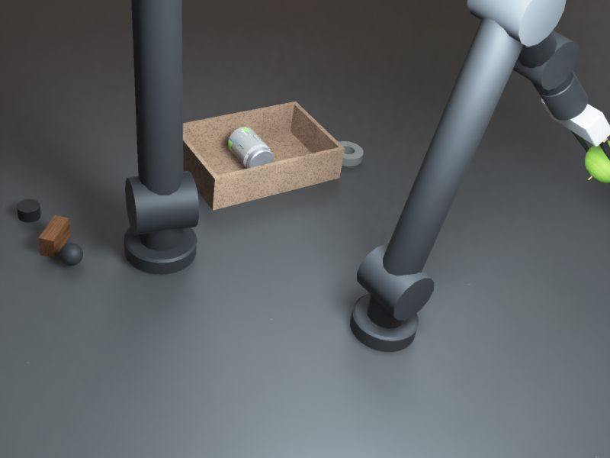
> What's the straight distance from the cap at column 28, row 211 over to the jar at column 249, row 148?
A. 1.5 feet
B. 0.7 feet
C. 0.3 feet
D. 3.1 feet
A.
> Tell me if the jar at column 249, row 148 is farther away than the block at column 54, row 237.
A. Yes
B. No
A.
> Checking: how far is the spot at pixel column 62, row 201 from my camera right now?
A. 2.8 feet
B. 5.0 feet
B.
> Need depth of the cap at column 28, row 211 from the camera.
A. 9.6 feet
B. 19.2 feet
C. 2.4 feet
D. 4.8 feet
D.
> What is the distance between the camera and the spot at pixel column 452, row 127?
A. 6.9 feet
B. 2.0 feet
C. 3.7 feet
C.
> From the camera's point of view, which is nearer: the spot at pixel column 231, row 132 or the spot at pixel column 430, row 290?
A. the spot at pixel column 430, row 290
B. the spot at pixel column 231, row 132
A.
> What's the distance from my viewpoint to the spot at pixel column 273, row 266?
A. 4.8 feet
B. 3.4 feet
A.
